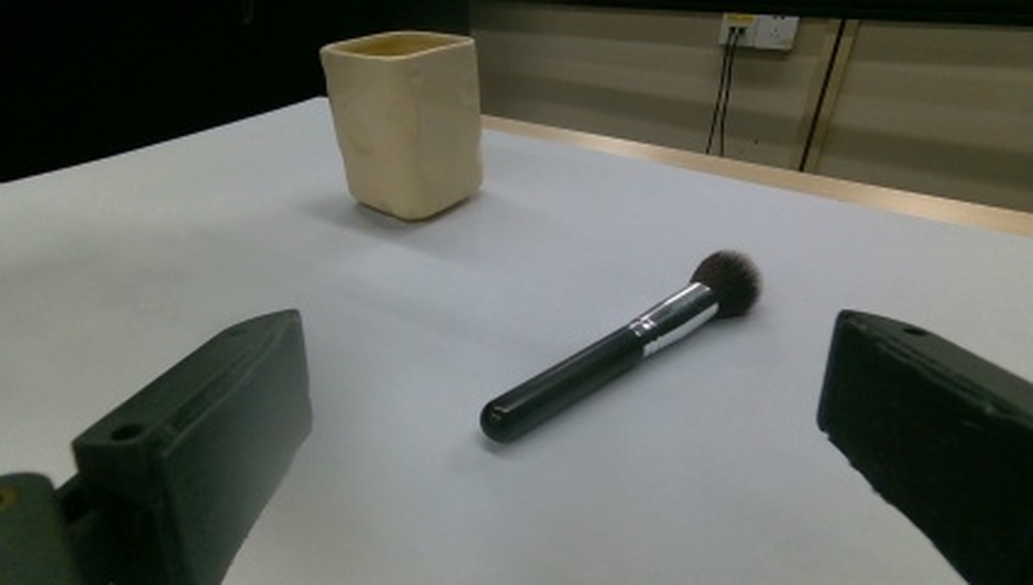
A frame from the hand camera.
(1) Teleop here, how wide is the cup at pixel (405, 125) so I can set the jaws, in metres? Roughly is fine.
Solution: Roughly 0.09 m.
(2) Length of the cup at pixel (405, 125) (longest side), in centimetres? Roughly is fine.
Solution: Roughly 14 cm.
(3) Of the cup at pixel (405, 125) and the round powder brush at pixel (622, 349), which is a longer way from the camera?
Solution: The cup.
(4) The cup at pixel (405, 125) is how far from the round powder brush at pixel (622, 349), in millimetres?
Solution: Roughly 195 mm.
